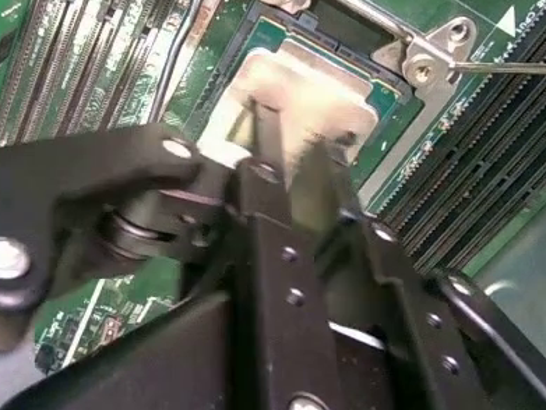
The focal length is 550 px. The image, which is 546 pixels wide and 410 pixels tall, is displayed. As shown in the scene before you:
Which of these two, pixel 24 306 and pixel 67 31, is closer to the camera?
pixel 24 306

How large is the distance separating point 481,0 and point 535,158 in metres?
0.054

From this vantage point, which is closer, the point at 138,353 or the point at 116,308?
the point at 138,353

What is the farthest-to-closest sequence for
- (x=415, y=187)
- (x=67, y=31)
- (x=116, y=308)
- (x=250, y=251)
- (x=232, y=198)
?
(x=116, y=308) > (x=415, y=187) > (x=67, y=31) > (x=232, y=198) > (x=250, y=251)

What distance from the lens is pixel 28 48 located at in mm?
145

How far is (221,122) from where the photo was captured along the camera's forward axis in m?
0.156

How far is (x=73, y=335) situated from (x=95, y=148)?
0.458 feet

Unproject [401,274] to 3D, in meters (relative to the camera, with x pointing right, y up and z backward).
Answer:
(0.025, -0.013, -0.110)

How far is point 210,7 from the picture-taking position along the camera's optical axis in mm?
143

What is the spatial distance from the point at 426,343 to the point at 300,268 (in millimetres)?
23

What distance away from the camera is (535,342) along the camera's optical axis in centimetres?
17.2

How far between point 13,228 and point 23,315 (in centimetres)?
1.3

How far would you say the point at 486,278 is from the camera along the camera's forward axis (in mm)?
198

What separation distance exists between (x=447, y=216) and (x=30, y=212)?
14.2 centimetres

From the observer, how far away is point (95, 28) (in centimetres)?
14.4

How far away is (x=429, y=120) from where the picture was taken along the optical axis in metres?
0.165

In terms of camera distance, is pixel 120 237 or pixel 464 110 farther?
pixel 464 110

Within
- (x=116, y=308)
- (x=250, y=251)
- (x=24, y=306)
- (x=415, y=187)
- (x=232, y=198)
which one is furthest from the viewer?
(x=116, y=308)

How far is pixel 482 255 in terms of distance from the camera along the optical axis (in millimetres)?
195

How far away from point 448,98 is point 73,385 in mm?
134

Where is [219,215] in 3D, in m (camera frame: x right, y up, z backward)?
(-0.011, -0.002, -0.110)

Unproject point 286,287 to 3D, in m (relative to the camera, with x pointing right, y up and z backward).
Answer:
(0.002, -0.012, -0.084)

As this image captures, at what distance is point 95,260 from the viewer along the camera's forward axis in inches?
4.05
